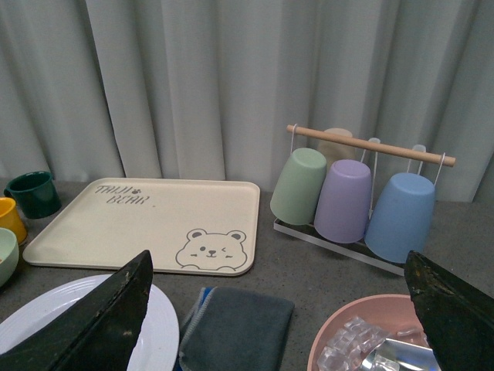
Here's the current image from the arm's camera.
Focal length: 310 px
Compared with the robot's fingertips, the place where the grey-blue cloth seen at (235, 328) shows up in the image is lower.
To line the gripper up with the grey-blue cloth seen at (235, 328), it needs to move 23 mm to the left.
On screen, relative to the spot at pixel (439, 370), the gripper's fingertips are higher.
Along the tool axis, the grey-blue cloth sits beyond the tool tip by 162 mm.
